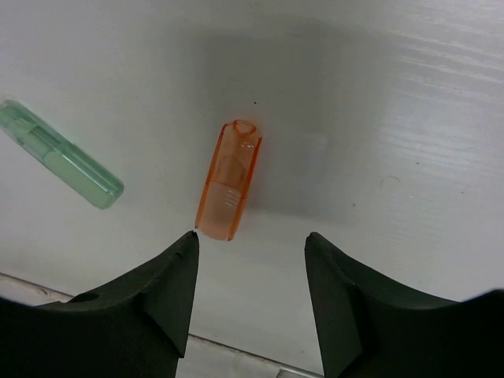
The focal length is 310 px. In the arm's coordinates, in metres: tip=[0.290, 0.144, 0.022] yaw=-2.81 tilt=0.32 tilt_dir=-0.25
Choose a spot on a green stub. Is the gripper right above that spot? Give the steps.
Green stub: pixel (63, 155)
Spot straight below the gripper: (270, 189)
Gap right in the picture ≈ -0.130 m
Gap up in the picture ≈ 0.008 m
Picture right, in the arm's axes = (cos(yaw), sin(yaw)) = (cos(-2.81), sin(-2.81)) = (-0.946, -0.326)
Picture up, in the arm's axes = (-sin(yaw), cos(yaw)) = (0.326, -0.946)
Move = gap right × picture right + gap up × picture up = -0.130 × (-0.946, -0.326) + 0.008 × (0.326, -0.946) = (0.126, 0.035) m
New position = tip + move = (0.290, 0.144) + (0.126, 0.035) = (0.416, 0.179) m
Distance to move = √(0.126² + 0.035²) = 0.131 m
Lined up (within 0.02 m)? 0.131 ≥ 0.02, so no
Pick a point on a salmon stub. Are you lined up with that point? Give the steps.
Salmon stub: pixel (229, 179)
Spot straight below the gripper: (270, 189)
Gap right in the picture ≈ -0.020 m
Gap up in the picture ≈ 0.010 m
Picture right, in the arm's axes = (cos(yaw), sin(yaw)) = (cos(-2.81), sin(-2.81)) = (-0.946, -0.326)
Picture up, in the arm's axes = (-sin(yaw), cos(yaw)) = (0.326, -0.946)
Move = gap right × picture right + gap up × picture up = -0.020 × (-0.946, -0.326) + 0.010 × (0.326, -0.946) = (0.022, -0.003) m
New position = tip + move = (0.290, 0.144) + (0.022, -0.003) = (0.312, 0.141) m
Distance to move = √(0.022² + (-0.003)²) = 0.022 m
Lined up (within 0.02 m)? 0.022 ≥ 0.02, so no
